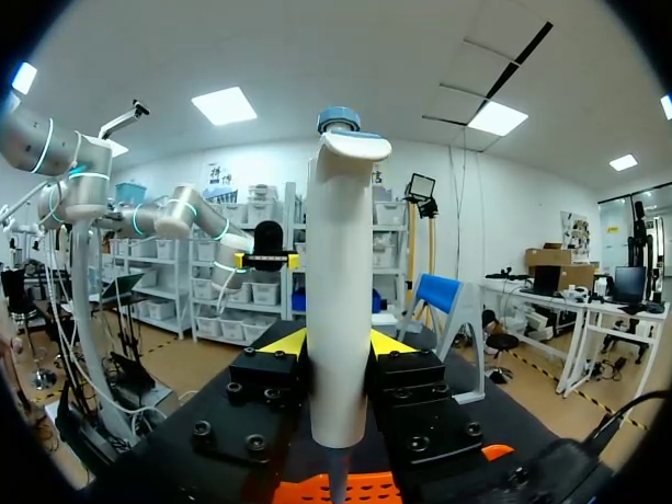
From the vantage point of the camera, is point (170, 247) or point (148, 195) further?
point (148, 195)

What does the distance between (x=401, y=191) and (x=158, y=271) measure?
12.072 ft

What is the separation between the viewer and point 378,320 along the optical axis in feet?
2.859

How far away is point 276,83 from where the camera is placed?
169.9 centimetres

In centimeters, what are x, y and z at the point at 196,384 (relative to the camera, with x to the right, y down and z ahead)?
(-113.4, 107.9, 140.4)

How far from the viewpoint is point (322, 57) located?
137.7cm

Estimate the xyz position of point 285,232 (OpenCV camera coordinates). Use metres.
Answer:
(-0.494, -0.187, 2.227)

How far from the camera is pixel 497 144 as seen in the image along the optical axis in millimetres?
2360

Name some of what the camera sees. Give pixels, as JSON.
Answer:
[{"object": "pipette", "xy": [341, 288]}, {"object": "bin", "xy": [362, 492]}]

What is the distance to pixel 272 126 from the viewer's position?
249.2cm

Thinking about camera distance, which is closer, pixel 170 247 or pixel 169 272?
pixel 170 247

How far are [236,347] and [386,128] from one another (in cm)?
312.8

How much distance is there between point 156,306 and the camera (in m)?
2.328

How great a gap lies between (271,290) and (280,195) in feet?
3.970

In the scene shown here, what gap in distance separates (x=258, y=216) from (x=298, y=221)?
45.8 cm

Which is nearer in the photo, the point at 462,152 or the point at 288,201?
the point at 288,201

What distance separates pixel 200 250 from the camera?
2314mm

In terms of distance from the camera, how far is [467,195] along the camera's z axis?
269.6cm
